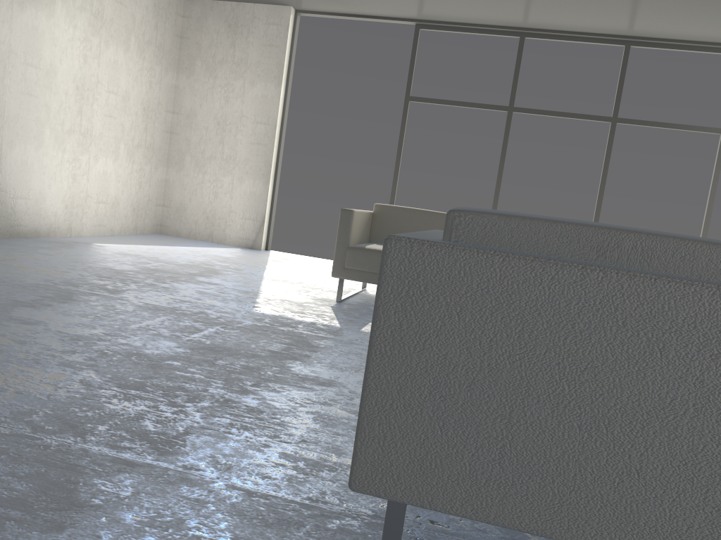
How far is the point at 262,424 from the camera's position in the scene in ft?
5.63

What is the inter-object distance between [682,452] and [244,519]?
79 centimetres

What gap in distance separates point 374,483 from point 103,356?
1.42 m

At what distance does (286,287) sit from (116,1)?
3.23 meters

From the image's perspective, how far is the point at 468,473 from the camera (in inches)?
39.4

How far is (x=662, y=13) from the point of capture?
5075 mm

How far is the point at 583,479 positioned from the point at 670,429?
150mm

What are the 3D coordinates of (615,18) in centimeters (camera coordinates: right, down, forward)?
(218, -215, 534)

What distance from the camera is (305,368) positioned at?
2337 millimetres

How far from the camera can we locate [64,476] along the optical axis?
1.28 m

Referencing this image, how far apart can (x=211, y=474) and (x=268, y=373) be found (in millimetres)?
825

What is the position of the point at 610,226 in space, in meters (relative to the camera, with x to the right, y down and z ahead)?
(0.41, -0.07, 1.02)

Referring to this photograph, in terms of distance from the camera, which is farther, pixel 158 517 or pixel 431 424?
pixel 158 517

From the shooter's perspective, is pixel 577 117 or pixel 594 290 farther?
pixel 577 117

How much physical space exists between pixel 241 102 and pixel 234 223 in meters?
1.27

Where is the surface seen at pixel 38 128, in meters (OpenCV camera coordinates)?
(-2.50, -1.10, 4.84)

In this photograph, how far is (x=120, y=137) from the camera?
587cm

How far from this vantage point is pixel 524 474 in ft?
3.22

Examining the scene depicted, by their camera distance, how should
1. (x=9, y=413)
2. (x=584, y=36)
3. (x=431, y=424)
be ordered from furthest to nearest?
(x=584, y=36) > (x=9, y=413) > (x=431, y=424)

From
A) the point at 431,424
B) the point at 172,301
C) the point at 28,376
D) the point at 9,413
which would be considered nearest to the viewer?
the point at 431,424

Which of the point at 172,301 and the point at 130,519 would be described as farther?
the point at 172,301

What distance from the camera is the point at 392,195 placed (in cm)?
638

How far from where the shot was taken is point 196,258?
5.15m
